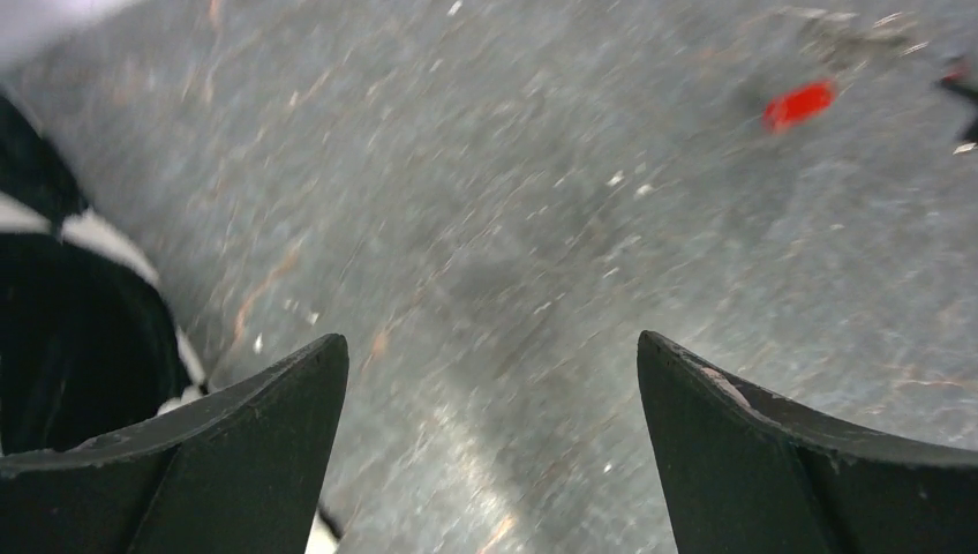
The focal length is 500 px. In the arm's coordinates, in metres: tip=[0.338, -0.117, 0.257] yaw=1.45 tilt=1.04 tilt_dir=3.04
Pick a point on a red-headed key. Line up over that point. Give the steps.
Red-headed key: pixel (799, 104)
Where the gripper would land: (502, 352)
Error right in the image ≈ 0.250 m
Error up in the image ≈ 0.203 m
Image right, in the arm's axes = (cos(yaw), sin(yaw)) = (cos(1.45), sin(1.45)) = (0.121, 0.993)
Image up, in the arm's axes = (-sin(yaw), cos(yaw)) = (-0.993, 0.121)
Move = error right × image right + error up × image up = 0.250 × (0.121, 0.993) + 0.203 × (-0.993, 0.121) = (-0.171, 0.273) m
Goal = tip + move = (0.338, -0.117) + (-0.171, 0.273) = (0.167, 0.156) m
Length of the move = √((-0.171)² + 0.273²) = 0.322 m
Lined up before moving (within 0.02 m)? 0.322 ≥ 0.02, so no
